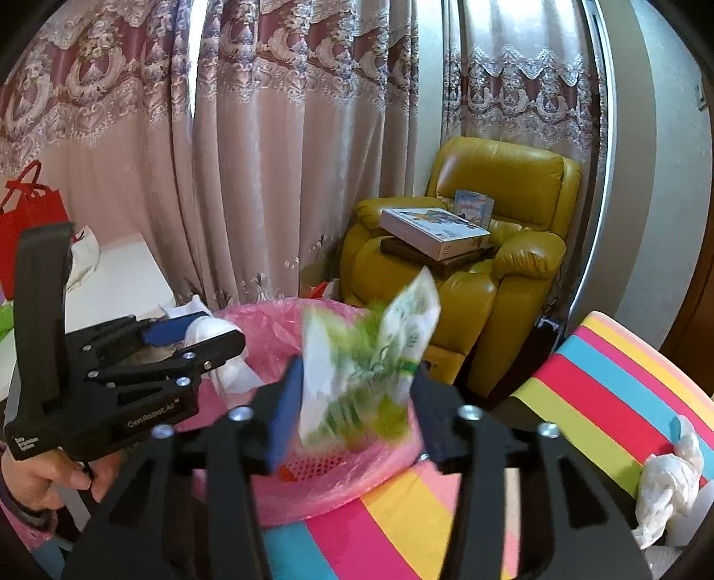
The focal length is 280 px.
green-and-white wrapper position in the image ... (371, 357)
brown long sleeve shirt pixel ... brown long sleeve shirt not visible
